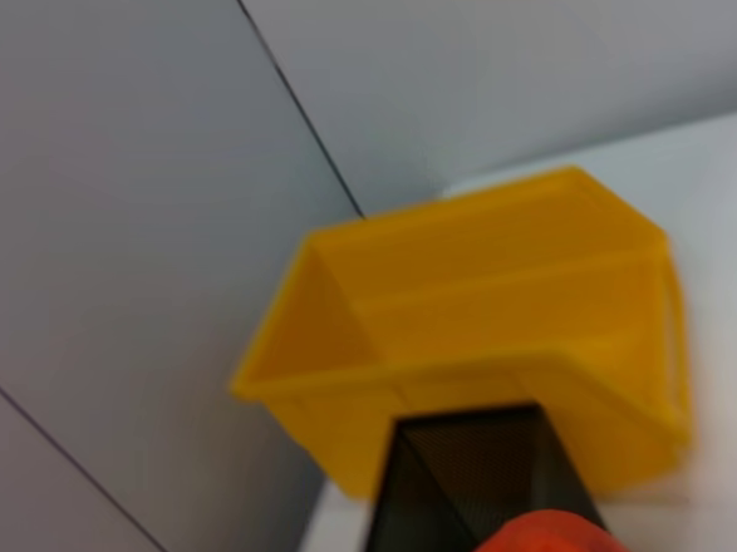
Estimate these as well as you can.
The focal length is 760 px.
The estimated depth of the trash can located at (471, 334) from the camera is 50.8 centimetres.
The estimated depth of point (630, 149) from the camera is 63.5 centimetres.
The estimated depth of the holder located at (478, 476) from the camera is 36.0 centimetres.
The estimated depth of point (147, 306) from the camera is 47.4 centimetres.
The estimated depth of point (624, 103) from the camera is 65.6 centimetres.
The estimated depth of point (534, 202) from the camera is 43.5 centimetres.
